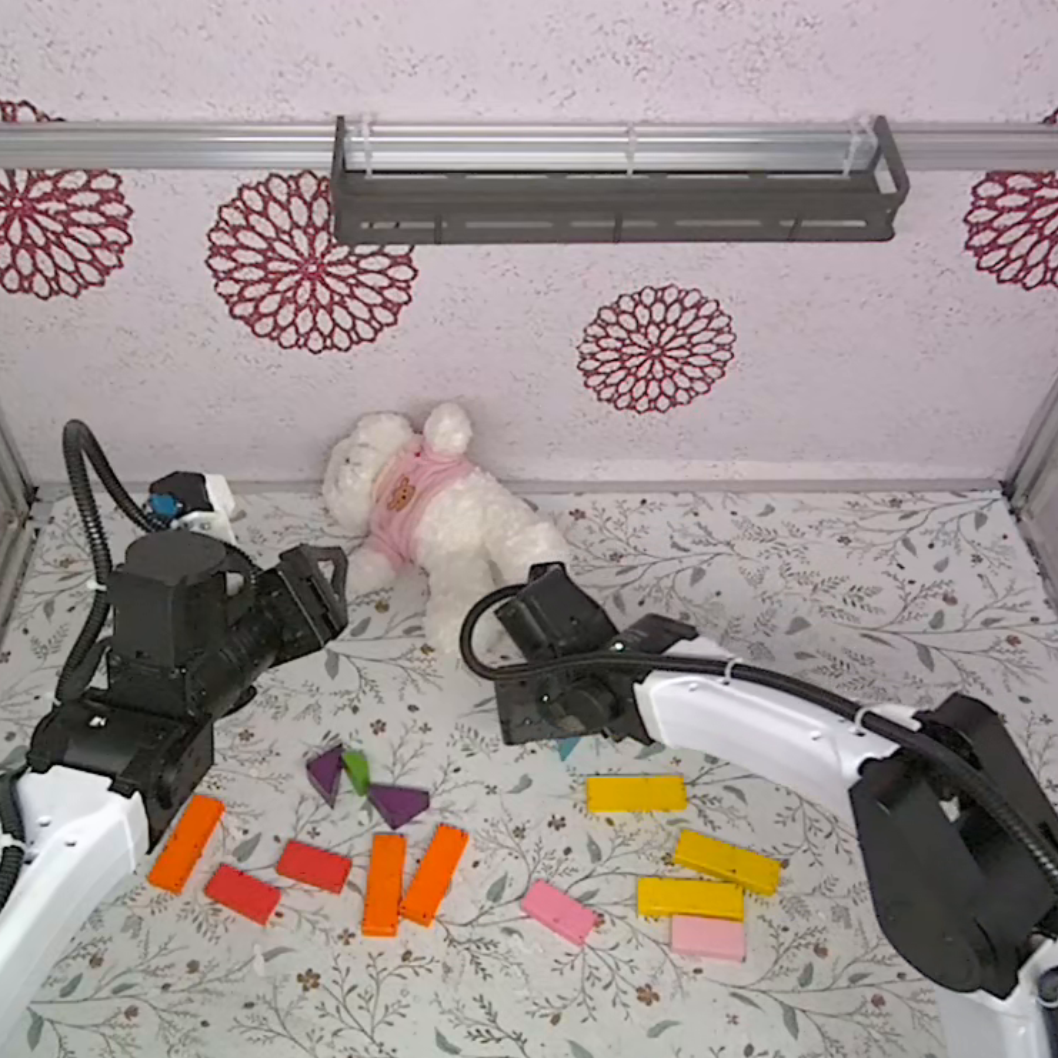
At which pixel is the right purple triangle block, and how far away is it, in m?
(396, 804), 0.977 m
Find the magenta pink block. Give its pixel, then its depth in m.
(548, 905), 0.913 m
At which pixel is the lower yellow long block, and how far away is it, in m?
(654, 895), 0.917 m
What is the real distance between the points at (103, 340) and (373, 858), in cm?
61.0
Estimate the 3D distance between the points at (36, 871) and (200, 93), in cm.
70.8
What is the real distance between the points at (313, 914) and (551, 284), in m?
0.652
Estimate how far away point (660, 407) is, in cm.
121.0
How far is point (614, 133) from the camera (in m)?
0.940
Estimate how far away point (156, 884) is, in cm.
92.9
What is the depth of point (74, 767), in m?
0.557
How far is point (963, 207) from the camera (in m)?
1.017
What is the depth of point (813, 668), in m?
1.081
